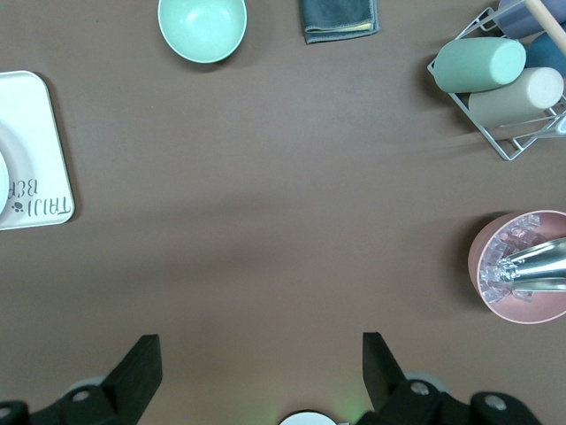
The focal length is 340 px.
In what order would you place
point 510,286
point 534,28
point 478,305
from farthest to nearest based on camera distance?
point 478,305 > point 510,286 > point 534,28

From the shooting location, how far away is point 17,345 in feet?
2.196

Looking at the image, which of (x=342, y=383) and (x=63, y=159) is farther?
(x=342, y=383)

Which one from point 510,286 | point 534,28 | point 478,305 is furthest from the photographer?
point 478,305

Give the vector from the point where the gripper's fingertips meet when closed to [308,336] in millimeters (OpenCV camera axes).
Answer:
(56, 181, 507)

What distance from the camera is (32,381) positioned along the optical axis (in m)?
0.683

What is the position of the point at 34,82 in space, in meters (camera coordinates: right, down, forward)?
(-0.428, -0.224, 0.580)

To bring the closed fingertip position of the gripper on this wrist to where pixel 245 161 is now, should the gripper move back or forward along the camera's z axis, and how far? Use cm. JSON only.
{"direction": "forward", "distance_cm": 44.6}

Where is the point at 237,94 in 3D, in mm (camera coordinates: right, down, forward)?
(-82, -206, 589)

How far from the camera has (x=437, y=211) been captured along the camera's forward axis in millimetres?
627

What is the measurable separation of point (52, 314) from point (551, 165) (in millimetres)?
977

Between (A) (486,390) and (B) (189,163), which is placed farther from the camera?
(A) (486,390)

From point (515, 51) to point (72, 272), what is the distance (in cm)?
79.6

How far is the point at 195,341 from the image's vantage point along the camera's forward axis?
2.206 ft

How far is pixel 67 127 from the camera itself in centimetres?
59.9

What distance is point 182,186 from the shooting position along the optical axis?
0.618 meters

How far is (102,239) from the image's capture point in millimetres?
635

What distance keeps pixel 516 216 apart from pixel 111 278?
2.381 feet

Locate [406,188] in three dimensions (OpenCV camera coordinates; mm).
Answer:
(220, -47, 619)

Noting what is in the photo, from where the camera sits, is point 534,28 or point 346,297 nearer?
point 534,28

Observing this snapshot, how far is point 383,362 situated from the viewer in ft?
0.400

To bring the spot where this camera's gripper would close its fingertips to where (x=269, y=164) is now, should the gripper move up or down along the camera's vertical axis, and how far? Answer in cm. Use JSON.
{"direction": "up", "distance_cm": 14.8}

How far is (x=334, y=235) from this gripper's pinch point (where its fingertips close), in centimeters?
48.2

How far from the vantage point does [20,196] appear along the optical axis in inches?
24.33

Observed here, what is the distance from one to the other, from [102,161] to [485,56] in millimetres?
625

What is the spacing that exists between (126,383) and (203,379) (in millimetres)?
645

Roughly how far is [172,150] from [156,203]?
10.0 centimetres
